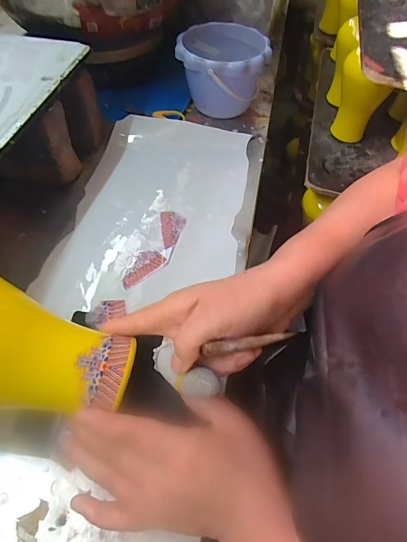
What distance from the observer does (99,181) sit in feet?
1.724

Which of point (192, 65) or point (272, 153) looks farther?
point (272, 153)

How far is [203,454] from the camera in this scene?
252 mm

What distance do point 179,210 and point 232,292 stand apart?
0.267 m

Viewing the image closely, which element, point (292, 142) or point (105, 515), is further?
point (292, 142)

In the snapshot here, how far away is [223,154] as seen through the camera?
22.12 inches

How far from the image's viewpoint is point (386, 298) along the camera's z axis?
206 mm

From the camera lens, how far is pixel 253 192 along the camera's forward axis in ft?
1.711

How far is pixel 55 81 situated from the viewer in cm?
44.0

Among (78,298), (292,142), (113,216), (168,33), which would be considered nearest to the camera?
(78,298)

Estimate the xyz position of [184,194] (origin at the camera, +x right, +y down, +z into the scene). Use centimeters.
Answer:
(-2.7, -11.3, 51.0)

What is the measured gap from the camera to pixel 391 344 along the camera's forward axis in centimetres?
19.7

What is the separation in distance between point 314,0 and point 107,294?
2.006m

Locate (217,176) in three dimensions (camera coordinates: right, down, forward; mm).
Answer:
(22, -147, 531)

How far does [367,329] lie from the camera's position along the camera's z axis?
0.699 ft

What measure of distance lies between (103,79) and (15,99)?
0.259m

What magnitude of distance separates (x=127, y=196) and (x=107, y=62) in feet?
0.916

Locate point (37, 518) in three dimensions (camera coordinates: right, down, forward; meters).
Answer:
(-0.137, 0.204, 0.319)

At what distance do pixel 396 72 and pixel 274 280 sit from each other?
38.6 cm

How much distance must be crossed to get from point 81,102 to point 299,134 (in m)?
0.913

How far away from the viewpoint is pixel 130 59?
0.615 m

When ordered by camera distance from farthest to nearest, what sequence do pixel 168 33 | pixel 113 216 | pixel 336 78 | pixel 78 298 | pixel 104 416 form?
pixel 336 78
pixel 168 33
pixel 113 216
pixel 78 298
pixel 104 416
